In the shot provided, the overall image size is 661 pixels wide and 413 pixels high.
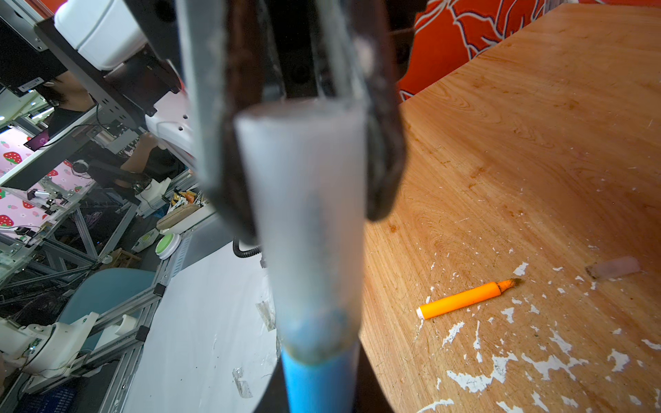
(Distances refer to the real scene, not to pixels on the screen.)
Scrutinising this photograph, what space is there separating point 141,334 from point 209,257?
0.703ft

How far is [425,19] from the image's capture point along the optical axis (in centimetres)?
57.6

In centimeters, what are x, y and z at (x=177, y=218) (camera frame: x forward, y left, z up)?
(78.4, 49.1, -6.1)

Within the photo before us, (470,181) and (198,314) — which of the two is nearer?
(470,181)

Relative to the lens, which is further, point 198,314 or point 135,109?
point 198,314

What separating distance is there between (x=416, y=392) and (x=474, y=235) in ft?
0.677

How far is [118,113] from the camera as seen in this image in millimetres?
292

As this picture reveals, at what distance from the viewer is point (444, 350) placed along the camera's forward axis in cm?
27.3

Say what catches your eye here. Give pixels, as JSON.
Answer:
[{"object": "loose cap", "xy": [615, 267]}]

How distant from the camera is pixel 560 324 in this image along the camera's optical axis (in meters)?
0.241

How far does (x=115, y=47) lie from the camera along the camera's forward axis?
24.0cm

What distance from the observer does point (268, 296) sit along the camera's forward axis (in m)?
0.452

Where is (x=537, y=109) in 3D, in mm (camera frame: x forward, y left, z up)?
(413, -383, 150)

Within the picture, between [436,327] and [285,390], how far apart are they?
294mm

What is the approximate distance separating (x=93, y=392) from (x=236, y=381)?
19.45 inches

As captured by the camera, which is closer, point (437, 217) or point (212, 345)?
point (437, 217)

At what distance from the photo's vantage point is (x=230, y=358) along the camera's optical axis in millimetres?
410

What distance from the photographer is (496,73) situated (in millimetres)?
523
